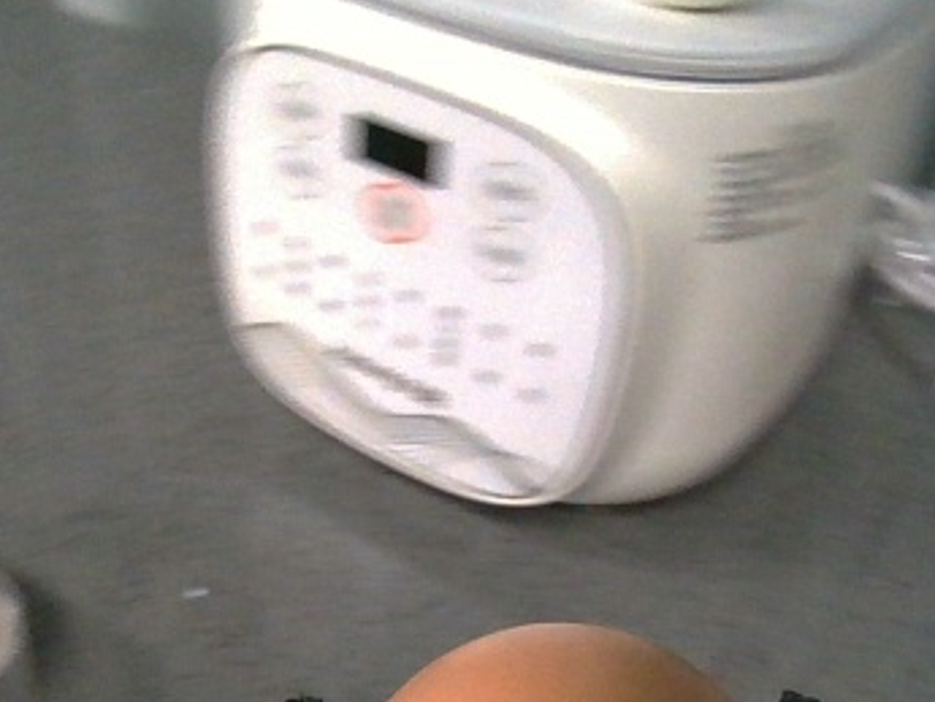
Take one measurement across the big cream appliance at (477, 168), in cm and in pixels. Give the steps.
Actual size ~ 20.5 cm
Edges: (212, 168), (882, 168)
Size in the image = 882 - 212 = 670 px
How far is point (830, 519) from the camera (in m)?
0.389
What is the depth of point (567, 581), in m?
0.360
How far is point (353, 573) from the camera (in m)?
0.358
